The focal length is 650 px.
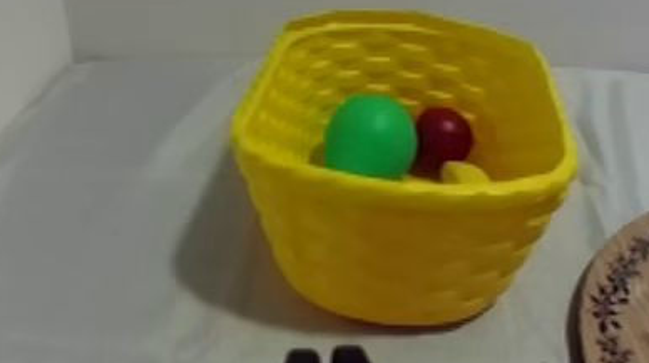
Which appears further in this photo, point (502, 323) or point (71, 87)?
point (71, 87)

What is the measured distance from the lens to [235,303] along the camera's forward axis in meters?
0.393

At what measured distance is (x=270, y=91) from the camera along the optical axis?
0.417 meters

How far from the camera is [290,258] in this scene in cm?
36.3

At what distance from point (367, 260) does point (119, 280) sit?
18.1 centimetres

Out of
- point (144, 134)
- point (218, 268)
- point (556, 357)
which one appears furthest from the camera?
point (144, 134)

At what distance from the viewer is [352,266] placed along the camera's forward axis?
13.38 inches

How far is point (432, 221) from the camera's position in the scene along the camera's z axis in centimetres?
31.1

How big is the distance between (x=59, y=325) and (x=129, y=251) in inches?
3.09

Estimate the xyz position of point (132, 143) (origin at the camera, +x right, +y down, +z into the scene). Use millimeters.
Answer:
(-172, -36, 565)

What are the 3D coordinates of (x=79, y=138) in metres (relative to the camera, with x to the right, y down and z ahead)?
(-0.230, -0.043, 0.579)

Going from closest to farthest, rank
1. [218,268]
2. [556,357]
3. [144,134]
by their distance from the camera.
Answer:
[556,357] < [218,268] < [144,134]

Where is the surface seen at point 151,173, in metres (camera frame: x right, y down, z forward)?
(-0.142, -0.008, 0.520)

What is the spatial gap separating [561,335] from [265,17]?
0.474m

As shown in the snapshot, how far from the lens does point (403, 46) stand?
0.496m

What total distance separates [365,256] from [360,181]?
0.160 ft

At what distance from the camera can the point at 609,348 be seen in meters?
0.339

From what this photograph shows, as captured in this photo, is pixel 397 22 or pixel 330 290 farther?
pixel 397 22

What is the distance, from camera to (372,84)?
1.657 ft

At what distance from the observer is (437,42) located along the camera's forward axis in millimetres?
492

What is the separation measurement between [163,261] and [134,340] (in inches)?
2.84

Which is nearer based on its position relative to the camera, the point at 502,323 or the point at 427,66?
the point at 502,323

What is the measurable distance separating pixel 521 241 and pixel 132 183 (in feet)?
1.043
